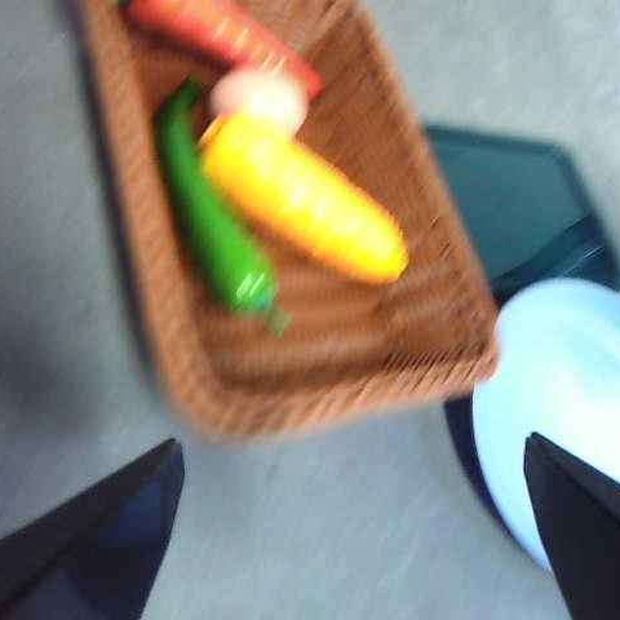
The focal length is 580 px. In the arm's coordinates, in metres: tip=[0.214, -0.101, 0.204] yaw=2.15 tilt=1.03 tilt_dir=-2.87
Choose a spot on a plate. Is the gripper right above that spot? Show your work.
Plate: pixel (568, 381)
Going straight down, the gripper lands at: (168, 592)
Gap right in the image ~ 0.270 m
Gap up in the image ~ 0.163 m
Image right, in the arm's axes = (cos(yaw), sin(yaw)) = (cos(2.15), sin(2.15)) = (-0.547, 0.837)
Image up, in the arm's axes = (-sin(yaw), cos(yaw)) = (-0.837, -0.547)
Move = gap right * image right + gap up * image up = 0.270 * (-0.547, 0.837) + 0.163 * (-0.837, -0.547) = (-0.284, 0.137) m
New position = tip + move = (0.214, -0.101) + (-0.284, 0.137) = (-0.070, 0.036) m
Distance to move = sqrt((-0.284)**2 + 0.137**2) = 0.315 m
Lined up (within 0.02 m)? 0.315 >= 0.02, so no
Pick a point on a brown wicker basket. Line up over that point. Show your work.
Brown wicker basket: pixel (362, 348)
Going straight down, the gripper lands at: (168, 592)
Gap right in the image ~ 0.089 m
Gap up in the image ~ 0.140 m
Image right, in the arm's axes = (cos(yaw), sin(yaw)) = (cos(2.15), sin(2.15)) = (-0.547, 0.837)
Image up, in the arm's axes = (-sin(yaw), cos(yaw)) = (-0.837, -0.547)
Move = gap right * image right + gap up * image up = 0.089 * (-0.547, 0.837) + 0.140 * (-0.837, -0.547) = (-0.166, -0.002) m
New position = tip + move = (0.214, -0.101) + (-0.166, -0.002) = (0.048, -0.103) m
Distance to move = sqrt((-0.166)**2 + (-0.002)**2) = 0.166 m
Already lined up (within 0.02 m)? 0.166 >= 0.02, so no
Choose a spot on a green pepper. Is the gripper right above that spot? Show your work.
Green pepper: pixel (235, 268)
Going straight down, the gripper lands at: (168, 592)
Gap right in the image ~ -0.003 m
Gap up in the image ~ 0.141 m
Image right, in the arm's axes = (cos(yaw), sin(yaw)) = (cos(2.15), sin(2.15)) = (-0.547, 0.837)
Image up, in the arm's axes = (-sin(yaw), cos(yaw)) = (-0.837, -0.547)
Move = gap right * image right + gap up * image up = -0.003 * (-0.547, 0.837) + 0.141 * (-0.837, -0.547) = (-0.116, -0.080) m
New position = tip + move = (0.214, -0.101) + (-0.116, -0.080) = (0.098, -0.181) m
Distance to move = sqrt((-0.116)**2 + (-0.080)**2) = 0.141 m
Lined up (within 0.02 m)? 0.141 >= 0.02, so no
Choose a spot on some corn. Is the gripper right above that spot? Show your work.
Corn: pixel (278, 184)
Going straight down, the gripper lands at: (168, 592)
Gap right in the image ~ 0.010 m
Gap up in the image ~ 0.194 m
Image right, in the arm's axes = (cos(yaw), sin(yaw)) = (cos(2.15), sin(2.15)) = (-0.547, 0.837)
Image up, in the arm's axes = (-sin(yaw), cos(yaw)) = (-0.837, -0.547)
Move = gap right * image right + gap up * image up = 0.010 * (-0.547, 0.837) + 0.194 * (-0.837, -0.547) = (-0.168, -0.098) m
New position = tip + move = (0.214, -0.101) + (-0.168, -0.098) = (0.046, -0.199) m
Distance to move = sqrt((-0.168)**2 + (-0.098)**2) = 0.194 m
Lined up (within 0.02 m)? 0.194 >= 0.02, so no
